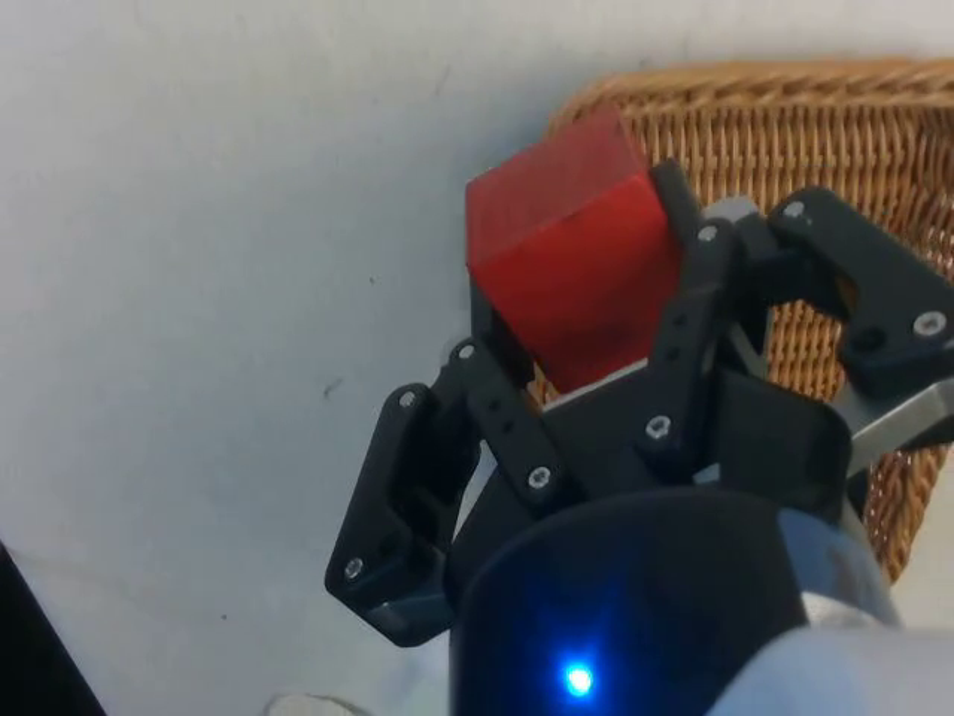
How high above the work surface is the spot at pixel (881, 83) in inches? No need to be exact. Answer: 2
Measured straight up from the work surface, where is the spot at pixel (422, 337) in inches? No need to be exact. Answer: 0
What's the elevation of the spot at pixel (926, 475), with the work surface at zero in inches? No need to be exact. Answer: 2
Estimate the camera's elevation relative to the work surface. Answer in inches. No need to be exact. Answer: 14
